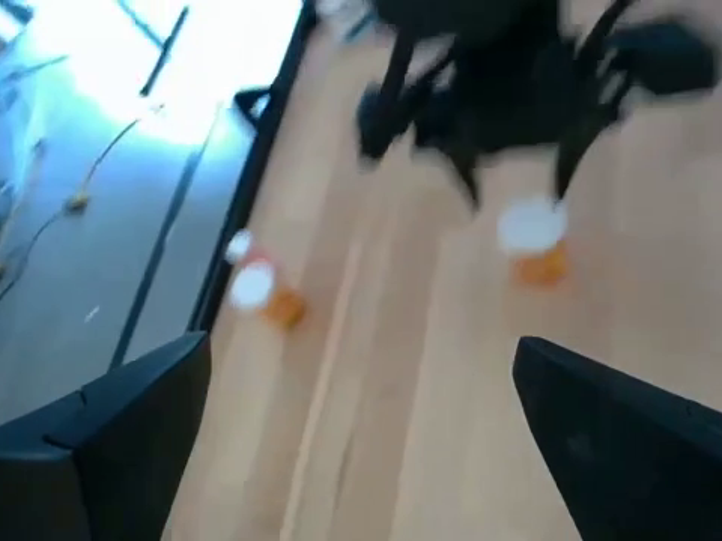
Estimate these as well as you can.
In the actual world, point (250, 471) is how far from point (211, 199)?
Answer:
173.9 centimeters
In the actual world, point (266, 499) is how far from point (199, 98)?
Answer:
239.8 centimeters
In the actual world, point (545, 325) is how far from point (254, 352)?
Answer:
27.3 centimeters
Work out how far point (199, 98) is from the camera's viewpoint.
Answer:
242.2 centimeters
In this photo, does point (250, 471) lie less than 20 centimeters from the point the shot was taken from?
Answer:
no
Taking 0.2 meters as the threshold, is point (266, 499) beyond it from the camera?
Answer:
yes
